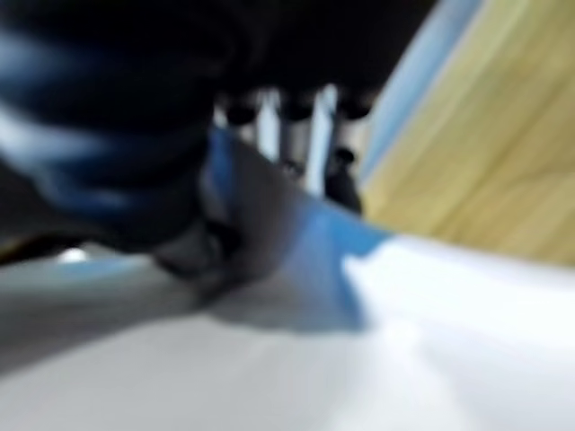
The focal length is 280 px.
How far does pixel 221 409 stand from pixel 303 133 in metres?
0.104

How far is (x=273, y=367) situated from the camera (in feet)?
0.323

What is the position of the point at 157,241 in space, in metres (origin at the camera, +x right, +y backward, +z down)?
(-0.032, -0.077, 0.003)

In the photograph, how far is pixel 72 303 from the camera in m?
0.101

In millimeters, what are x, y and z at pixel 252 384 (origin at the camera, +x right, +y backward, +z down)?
(-7, -93, 51)

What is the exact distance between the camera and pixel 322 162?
0.131 metres

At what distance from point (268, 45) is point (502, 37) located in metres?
0.260

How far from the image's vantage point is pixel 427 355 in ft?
0.355

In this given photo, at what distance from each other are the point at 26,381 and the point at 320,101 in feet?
0.419

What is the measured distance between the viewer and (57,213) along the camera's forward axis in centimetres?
6.1

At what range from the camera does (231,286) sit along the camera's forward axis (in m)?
0.125

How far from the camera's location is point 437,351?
109 mm

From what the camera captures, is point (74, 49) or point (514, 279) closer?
point (74, 49)

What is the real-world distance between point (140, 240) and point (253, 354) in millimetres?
57

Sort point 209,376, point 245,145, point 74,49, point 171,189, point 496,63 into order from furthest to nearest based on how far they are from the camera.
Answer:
point 496,63
point 245,145
point 209,376
point 171,189
point 74,49

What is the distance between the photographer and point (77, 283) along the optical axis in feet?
0.353

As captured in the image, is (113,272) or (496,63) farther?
(496,63)

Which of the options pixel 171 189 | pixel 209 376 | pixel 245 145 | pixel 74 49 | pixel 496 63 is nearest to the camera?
pixel 74 49

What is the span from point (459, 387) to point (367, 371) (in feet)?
0.099

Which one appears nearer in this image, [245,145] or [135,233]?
[135,233]

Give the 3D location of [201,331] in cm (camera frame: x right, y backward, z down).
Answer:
(-2.7, -10.6, 3.8)

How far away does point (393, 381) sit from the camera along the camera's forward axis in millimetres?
100

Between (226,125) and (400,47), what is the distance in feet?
0.226
